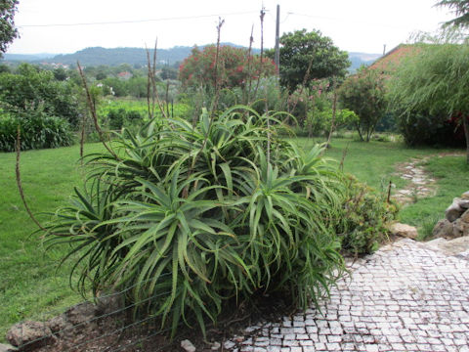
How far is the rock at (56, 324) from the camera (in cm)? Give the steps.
Opposite edges: (48, 327), (65, 319)
Real size ≈ 12.2 cm
Size in the image = √((65 − 48)² + (327 − 319)²) = 19 px
Focal length ≈ 380 px
Depth = focal length × real size / size in the image = 380 × 12.2 / 19 = 244.0 cm
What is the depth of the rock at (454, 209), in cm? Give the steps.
Opposite edges: (461, 199), (447, 219)
Real size ≈ 30.7 cm
Size in the image = √((461 − 447)² + (219 − 199)²) = 24 px
Depth = focal length × real size / size in the image = 380 × 30.7 / 24 = 486.1 cm
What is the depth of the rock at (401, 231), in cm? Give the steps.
Opposite edges: (389, 228), (418, 233)
Real size ≈ 34.4 cm
Size in the image = √((418 − 389)² + (233 − 228)²) = 29 px
Depth = focal length × real size / size in the image = 380 × 34.4 / 29 = 450.8 cm
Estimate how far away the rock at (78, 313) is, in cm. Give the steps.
Opposite edges: (65, 318), (95, 307)
Real size ≈ 21.4 cm
Size in the image = √((95 − 65)² + (318 − 307)²) = 32 px
Depth = focal length × real size / size in the image = 380 × 21.4 / 32 = 254.1 cm
